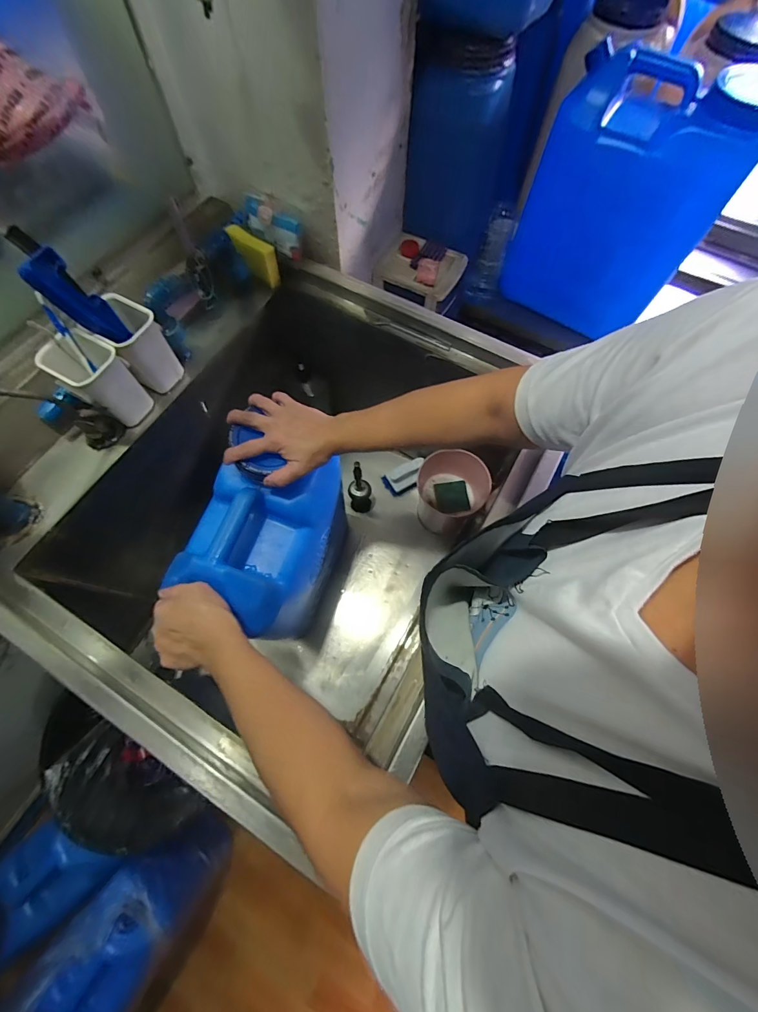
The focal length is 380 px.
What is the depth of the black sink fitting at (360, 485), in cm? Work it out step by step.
Edges: (355, 462), (365, 514)
Actual size ~ 12.1 cm
Size in pixels = sqrt((365 - 355)**2 + (514 - 462)**2) = 53 px
Depth = focal length * actual size / size in pixels = 380 * 12.1 / 53 = 86.8 cm
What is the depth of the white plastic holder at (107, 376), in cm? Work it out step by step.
Edges: (47, 341), (152, 409)
Actual size ~ 17.4 cm
Size in pixels = sqrt((152 - 47)**2 + (409 - 341)**2) = 125 px
Depth = focal length * actual size / size in pixels = 380 * 17.4 / 125 = 52.9 cm
